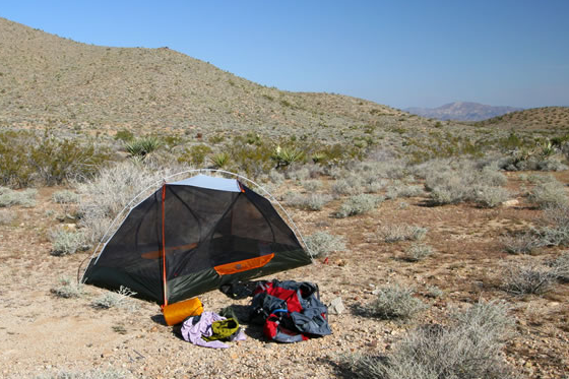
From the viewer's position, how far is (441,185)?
12099 mm

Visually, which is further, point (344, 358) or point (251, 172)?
point (251, 172)

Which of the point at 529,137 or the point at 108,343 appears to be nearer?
the point at 108,343

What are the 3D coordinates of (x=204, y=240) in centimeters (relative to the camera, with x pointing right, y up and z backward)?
(-113, -72, -640)

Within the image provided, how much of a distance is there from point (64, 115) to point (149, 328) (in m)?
37.7

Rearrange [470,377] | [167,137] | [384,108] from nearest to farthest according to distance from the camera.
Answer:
[470,377] < [167,137] < [384,108]

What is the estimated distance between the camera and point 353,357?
3977 mm

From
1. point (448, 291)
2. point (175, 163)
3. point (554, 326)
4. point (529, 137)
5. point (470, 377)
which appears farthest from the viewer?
point (529, 137)

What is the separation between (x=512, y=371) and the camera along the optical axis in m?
3.57

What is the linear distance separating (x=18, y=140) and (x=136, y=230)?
13.9 metres

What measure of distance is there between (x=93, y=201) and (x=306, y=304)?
21.0ft

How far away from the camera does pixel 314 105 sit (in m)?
57.7

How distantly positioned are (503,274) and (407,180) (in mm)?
8774

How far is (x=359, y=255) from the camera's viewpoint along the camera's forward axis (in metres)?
7.42

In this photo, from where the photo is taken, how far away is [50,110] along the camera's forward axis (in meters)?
39.9

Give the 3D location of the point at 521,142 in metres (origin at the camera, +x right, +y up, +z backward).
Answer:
(14.07, 2.77, -26.50)

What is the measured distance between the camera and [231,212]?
268 inches

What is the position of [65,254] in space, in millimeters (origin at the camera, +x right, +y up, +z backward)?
(-3642, -1082, -7541)

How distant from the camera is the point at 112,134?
2975 centimetres

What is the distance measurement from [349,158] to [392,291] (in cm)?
1327

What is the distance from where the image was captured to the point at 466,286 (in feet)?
19.0

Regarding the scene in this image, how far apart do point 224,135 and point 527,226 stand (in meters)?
23.0

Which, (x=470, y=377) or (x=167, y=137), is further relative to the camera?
(x=167, y=137)
